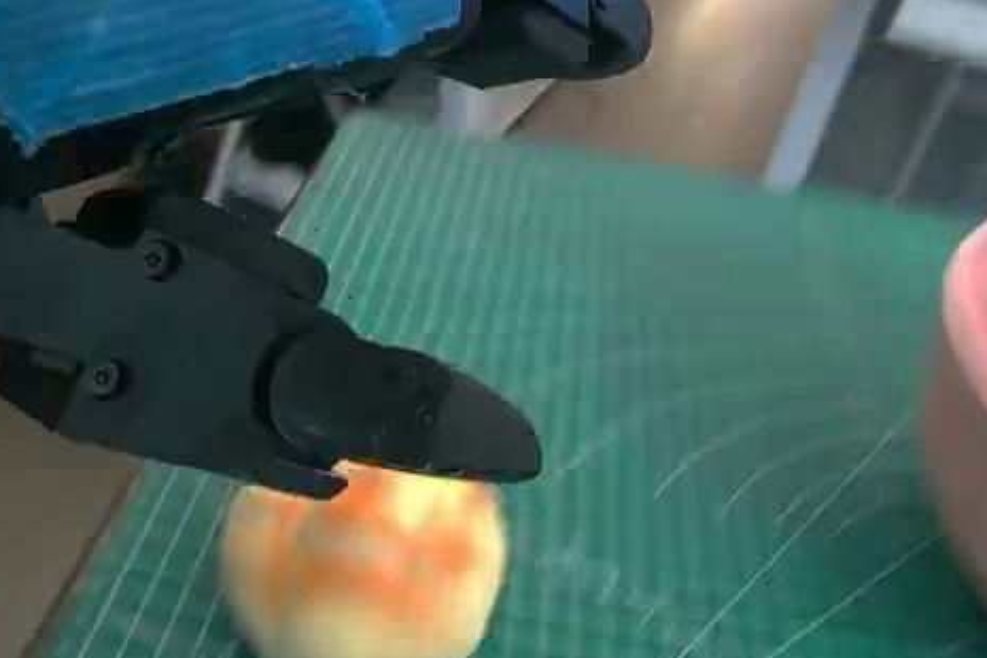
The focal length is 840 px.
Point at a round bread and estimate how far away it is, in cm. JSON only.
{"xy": [361, 591], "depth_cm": 20.2}
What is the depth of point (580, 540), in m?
0.27
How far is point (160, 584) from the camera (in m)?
0.24
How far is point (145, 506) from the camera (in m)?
0.26
